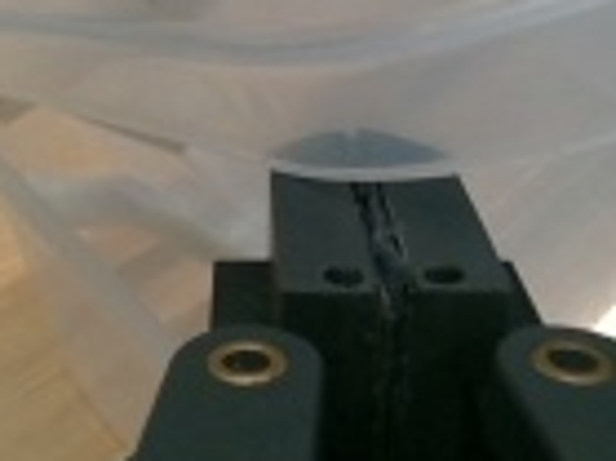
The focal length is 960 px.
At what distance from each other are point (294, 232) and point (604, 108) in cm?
3.9

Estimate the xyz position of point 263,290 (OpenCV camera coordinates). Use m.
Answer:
(-0.004, 0.006, 0.092)

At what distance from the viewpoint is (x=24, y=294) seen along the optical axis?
11.54 inches

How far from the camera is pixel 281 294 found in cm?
8.2

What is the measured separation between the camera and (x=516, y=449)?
7.1cm

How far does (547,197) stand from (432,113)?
0.225 m

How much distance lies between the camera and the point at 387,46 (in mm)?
98

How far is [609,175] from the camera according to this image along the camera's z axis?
0.326m

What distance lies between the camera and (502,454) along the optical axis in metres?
0.073

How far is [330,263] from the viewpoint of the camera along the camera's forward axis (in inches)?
3.38

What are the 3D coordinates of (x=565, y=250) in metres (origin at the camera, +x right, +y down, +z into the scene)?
(0.079, 0.006, 0.305)

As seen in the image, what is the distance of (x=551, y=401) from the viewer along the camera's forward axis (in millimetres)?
70

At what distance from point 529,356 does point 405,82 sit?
0.036 m

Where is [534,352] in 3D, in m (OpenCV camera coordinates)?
(0.017, 0.009, 0.075)

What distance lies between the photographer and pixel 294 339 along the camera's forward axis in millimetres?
76
